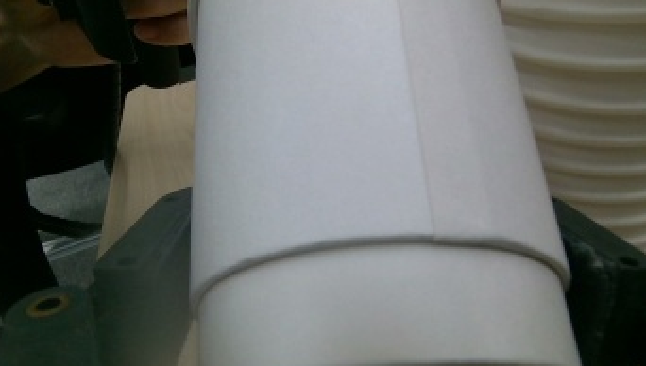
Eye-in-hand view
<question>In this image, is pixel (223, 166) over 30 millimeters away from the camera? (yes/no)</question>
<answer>Yes</answer>
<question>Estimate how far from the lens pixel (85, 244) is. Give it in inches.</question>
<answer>About 47.6 inches</answer>
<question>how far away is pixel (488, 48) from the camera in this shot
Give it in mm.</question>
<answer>About 68 millimeters</answer>
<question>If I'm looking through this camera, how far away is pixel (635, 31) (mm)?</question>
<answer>About 110 millimeters</answer>
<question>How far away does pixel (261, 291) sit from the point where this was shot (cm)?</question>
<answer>About 4.9 centimeters</answer>
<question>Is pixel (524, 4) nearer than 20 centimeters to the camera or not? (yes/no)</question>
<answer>Yes</answer>
